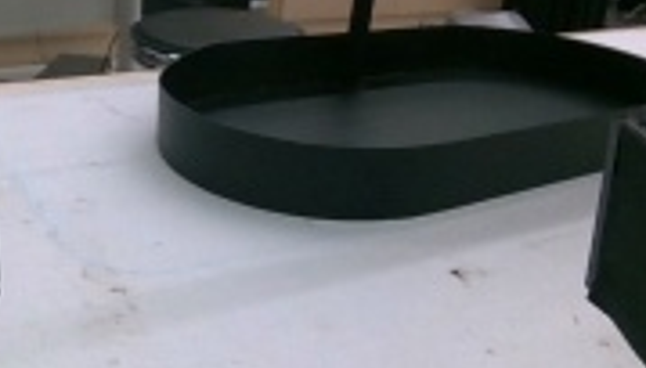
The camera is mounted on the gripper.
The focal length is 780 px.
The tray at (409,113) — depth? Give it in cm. 44.7 centimeters
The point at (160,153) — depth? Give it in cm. 34.8 centimeters
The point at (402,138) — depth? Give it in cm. 41.5 centimeters
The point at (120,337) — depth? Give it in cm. 22.4 centimeters
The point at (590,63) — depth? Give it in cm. 49.3 centimeters
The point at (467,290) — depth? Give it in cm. 28.1 centimeters
